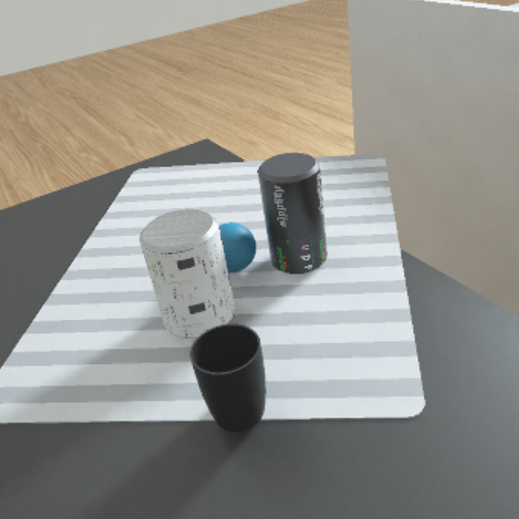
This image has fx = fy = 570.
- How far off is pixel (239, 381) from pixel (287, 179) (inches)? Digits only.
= 8.7
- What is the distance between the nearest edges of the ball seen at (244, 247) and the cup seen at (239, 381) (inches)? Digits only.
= 6.1
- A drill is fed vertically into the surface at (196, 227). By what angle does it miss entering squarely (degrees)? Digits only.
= 0
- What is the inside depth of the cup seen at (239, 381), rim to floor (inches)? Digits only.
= 2.7
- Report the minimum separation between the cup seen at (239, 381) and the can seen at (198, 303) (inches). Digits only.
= 2.8
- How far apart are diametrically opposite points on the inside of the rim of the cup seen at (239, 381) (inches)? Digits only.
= 2.0
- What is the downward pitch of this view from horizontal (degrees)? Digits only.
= 34
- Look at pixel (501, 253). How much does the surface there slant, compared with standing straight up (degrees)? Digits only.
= 0
